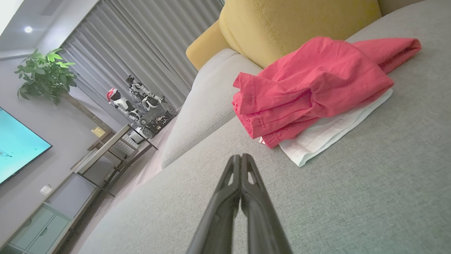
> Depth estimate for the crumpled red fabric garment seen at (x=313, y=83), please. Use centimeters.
Looks like 19.5 centimeters.
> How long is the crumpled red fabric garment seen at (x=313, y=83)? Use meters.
It's about 0.223 meters long.
